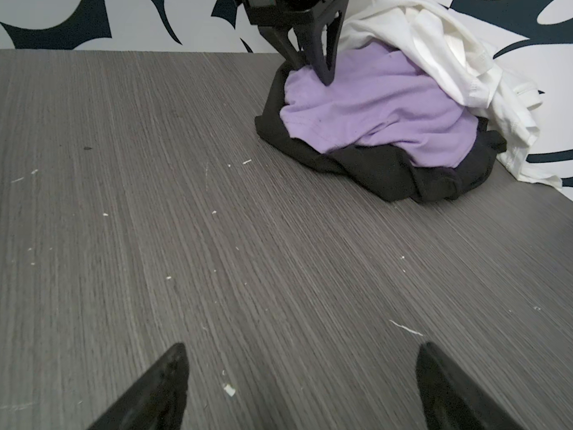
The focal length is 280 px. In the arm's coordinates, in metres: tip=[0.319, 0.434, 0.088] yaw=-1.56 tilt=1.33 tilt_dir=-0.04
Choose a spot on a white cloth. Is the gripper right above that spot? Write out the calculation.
White cloth: pixel (391, 14)
Spot straight below the gripper: (274, 414)
Offset right in the picture ≈ 0.093 m
Offset up in the picture ≈ 0.333 m
Picture right, in the arm's axes = (cos(yaw), sin(yaw)) = (cos(-1.56), sin(-1.56)) = (0.011, -1.000)
Picture up, in the arm's axes = (-sin(yaw), cos(yaw)) = (1.000, 0.011)
Move = offset right × picture right + offset up × picture up = 0.093 × (0.011, -1.000) + 0.333 × (1.000, 0.011) = (0.334, -0.089) m
Goal = tip + move = (0.319, 0.434) + (0.334, -0.089) = (0.653, 0.345) m
Length of the move = √(0.334² + (-0.089)²) = 0.346 m
Lined up (within 0.02 m)? 0.346 ≥ 0.02, so no
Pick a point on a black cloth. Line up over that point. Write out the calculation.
Black cloth: pixel (380, 167)
Spot straight below the gripper: (274, 414)
Offset right in the picture ≈ 0.080 m
Offset up in the picture ≈ 0.172 m
Picture right, in the arm's axes = (cos(yaw), sin(yaw)) = (cos(-1.56), sin(-1.56)) = (0.011, -1.000)
Picture up, in the arm's axes = (-sin(yaw), cos(yaw)) = (1.000, 0.011)
Move = offset right × picture right + offset up × picture up = 0.080 × (0.011, -1.000) + 0.172 × (1.000, 0.011) = (0.173, -0.078) m
Goal = tip + move = (0.319, 0.434) + (0.173, -0.078) = (0.492, 0.356) m
Length of the move = √(0.173² + (-0.078)²) = 0.190 m
Lined up to begin with (within 0.02 m)? 0.190 ≥ 0.02, so no
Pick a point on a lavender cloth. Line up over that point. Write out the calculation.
Lavender cloth: pixel (383, 103)
Spot straight below the gripper: (274, 414)
Offset right in the picture ≈ 0.083 m
Offset up in the picture ≈ 0.231 m
Picture right, in the arm's axes = (cos(yaw), sin(yaw)) = (cos(-1.56), sin(-1.56)) = (0.011, -1.000)
Picture up, in the arm's axes = (-sin(yaw), cos(yaw)) = (1.000, 0.011)
Move = offset right × picture right + offset up × picture up = 0.083 × (0.011, -1.000) + 0.231 × (1.000, 0.011) = (0.232, -0.080) m
Goal = tip + move = (0.319, 0.434) + (0.232, -0.080) = (0.551, 0.354) m
Length of the move = √(0.232² + (-0.080)²) = 0.245 m
Lined up to begin with (within 0.02 m)? 0.245 ≥ 0.02, so no
